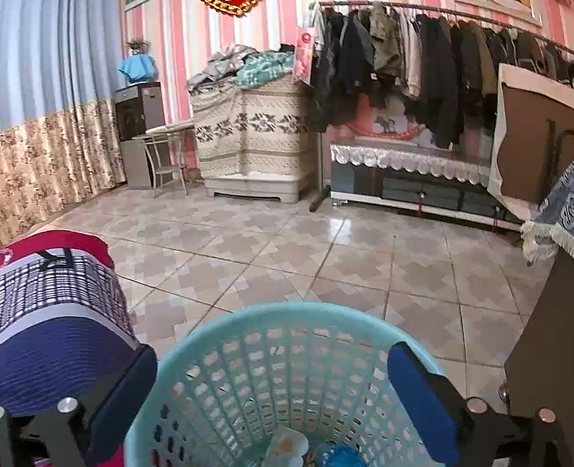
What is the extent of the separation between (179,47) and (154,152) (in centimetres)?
102.8

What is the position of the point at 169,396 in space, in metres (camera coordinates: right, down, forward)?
(-0.096, 0.132, 0.198)

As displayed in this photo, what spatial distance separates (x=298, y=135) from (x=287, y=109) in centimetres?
18.6

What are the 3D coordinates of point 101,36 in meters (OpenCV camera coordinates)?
(-1.787, -2.042, 1.978)

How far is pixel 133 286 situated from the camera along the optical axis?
1141 mm

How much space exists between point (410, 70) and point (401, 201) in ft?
2.601

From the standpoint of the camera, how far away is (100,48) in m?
2.012

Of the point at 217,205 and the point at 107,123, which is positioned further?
the point at 107,123

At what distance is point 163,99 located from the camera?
2.427 metres

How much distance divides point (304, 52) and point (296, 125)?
470mm

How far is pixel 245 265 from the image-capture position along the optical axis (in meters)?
1.274

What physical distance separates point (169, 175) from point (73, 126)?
3.607 feet

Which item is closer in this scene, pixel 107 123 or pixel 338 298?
pixel 338 298

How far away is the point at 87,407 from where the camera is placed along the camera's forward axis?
5.7 centimetres

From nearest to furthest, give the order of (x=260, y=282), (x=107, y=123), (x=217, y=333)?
1. (x=217, y=333)
2. (x=260, y=282)
3. (x=107, y=123)

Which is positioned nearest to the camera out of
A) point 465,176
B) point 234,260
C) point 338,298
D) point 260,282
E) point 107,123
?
point 338,298

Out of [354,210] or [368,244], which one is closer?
[368,244]

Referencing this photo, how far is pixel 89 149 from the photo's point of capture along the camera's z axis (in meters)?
2.249

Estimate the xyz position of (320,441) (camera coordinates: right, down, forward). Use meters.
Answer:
(0.049, 0.274, 0.315)

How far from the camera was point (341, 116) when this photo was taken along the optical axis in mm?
1657

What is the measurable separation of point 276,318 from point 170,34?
9.450 ft

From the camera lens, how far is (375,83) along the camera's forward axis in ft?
4.812

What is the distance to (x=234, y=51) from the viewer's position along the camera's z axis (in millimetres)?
1740
